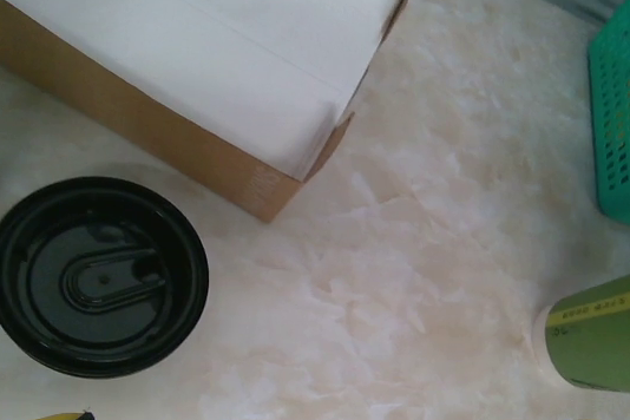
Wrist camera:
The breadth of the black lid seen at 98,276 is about 3.5 inches.
